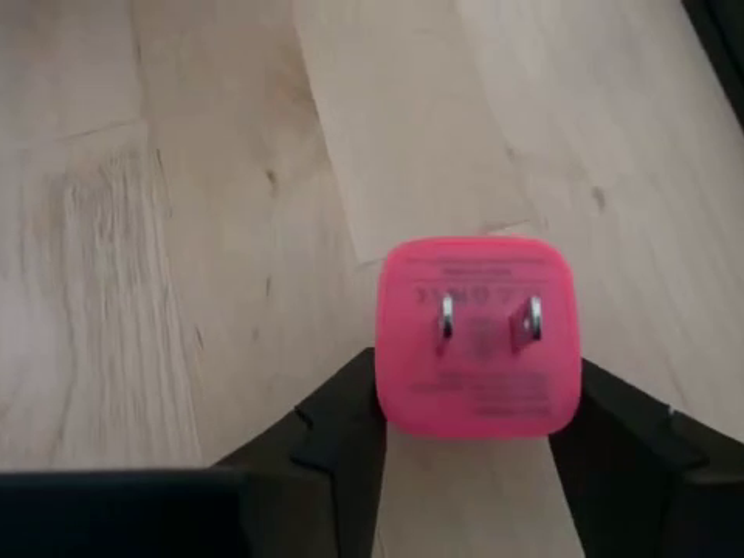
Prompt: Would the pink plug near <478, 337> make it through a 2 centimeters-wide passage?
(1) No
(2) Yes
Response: 1

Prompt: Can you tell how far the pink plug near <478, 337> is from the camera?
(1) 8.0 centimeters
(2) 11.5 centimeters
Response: 1

